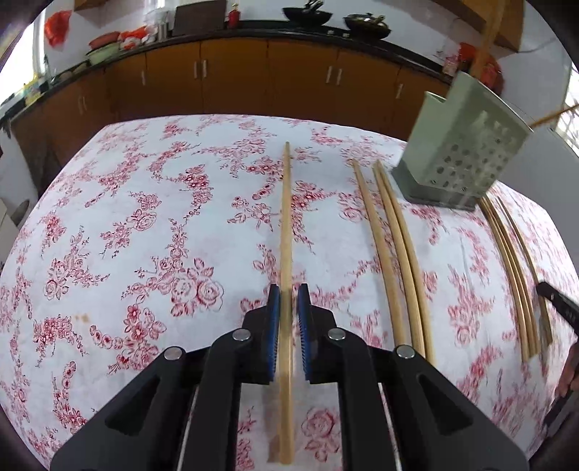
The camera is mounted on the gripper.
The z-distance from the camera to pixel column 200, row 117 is 26 centimeters.
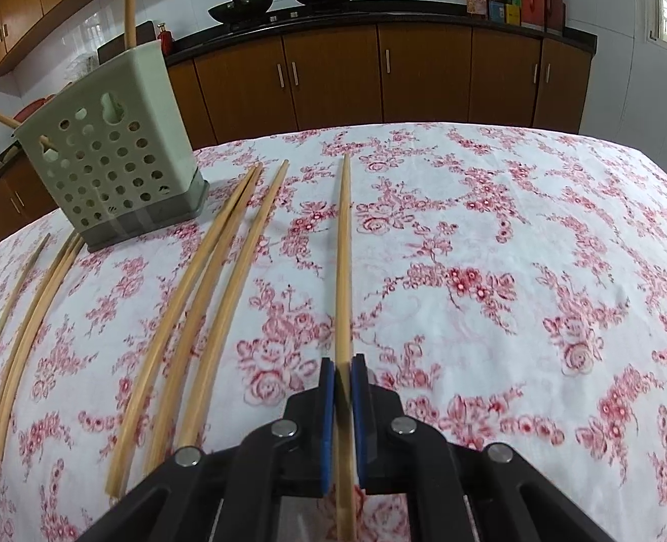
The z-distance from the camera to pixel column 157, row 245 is 21 centimeters.
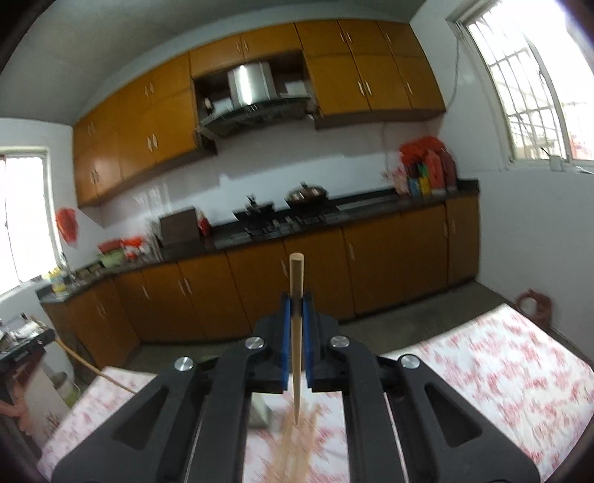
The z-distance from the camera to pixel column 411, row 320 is 138 centimeters.
